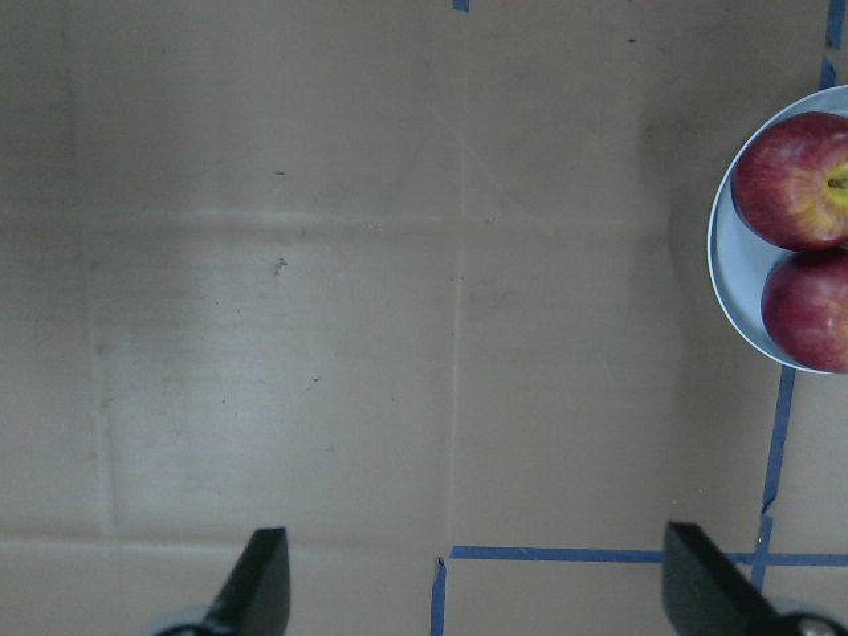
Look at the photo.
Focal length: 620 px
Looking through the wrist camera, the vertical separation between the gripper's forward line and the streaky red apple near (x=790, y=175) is 5 inches up.
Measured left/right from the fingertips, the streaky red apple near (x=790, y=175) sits 7 inches right.
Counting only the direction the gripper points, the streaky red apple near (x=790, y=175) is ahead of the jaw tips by 7 inches.
